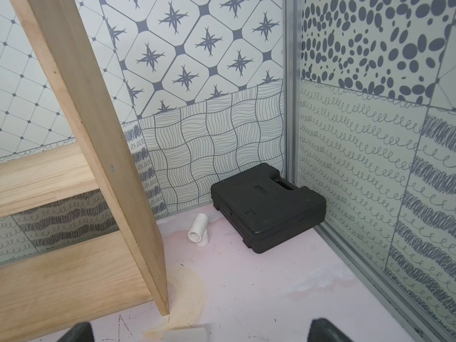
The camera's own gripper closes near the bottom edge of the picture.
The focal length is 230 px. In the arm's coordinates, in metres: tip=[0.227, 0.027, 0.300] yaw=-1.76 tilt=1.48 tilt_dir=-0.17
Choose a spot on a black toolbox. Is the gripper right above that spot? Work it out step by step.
Black toolbox: pixel (268, 209)
Where the gripper would land: below the image
Error right in the image ≈ 0.108 m
Error up in the image ≈ 0.372 m
Image right, in the arm's axes = (cos(yaw), sin(yaw)) = (cos(-1.76), sin(-1.76)) = (-0.188, -0.982)
Image up, in the arm's axes = (-sin(yaw), cos(yaw)) = (0.982, -0.188)
Move = error right * image right + error up * image up = 0.108 * (-0.188, -0.982) + 0.372 * (0.982, -0.188) = (0.345, -0.176) m
New position = tip + move = (0.227, 0.027) + (0.345, -0.176) = (0.572, -0.149) m
Length of the move = sqrt(0.345^2 + (-0.176)^2) = 0.387 m
Lined up (within 0.02 m)? 0.387 >= 0.02, so no
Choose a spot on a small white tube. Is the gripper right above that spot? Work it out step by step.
Small white tube: pixel (198, 230)
Where the gripper would land: below the image
Error right in the image ≈ -0.053 m
Error up in the image ≈ 0.358 m
Image right, in the arm's axes = (cos(yaw), sin(yaw)) = (cos(-1.76), sin(-1.76)) = (-0.188, -0.982)
Image up, in the arm's axes = (-sin(yaw), cos(yaw)) = (0.982, -0.188)
Move = error right * image right + error up * image up = -0.053 * (-0.188, -0.982) + 0.358 * (0.982, -0.188) = (0.362, -0.015) m
New position = tip + move = (0.227, 0.027) + (0.362, -0.015) = (0.589, 0.012) m
Length of the move = sqrt(0.362^2 + (-0.015)^2) = 0.362 m
Lined up (within 0.02 m)? 0.362 >= 0.02, so no
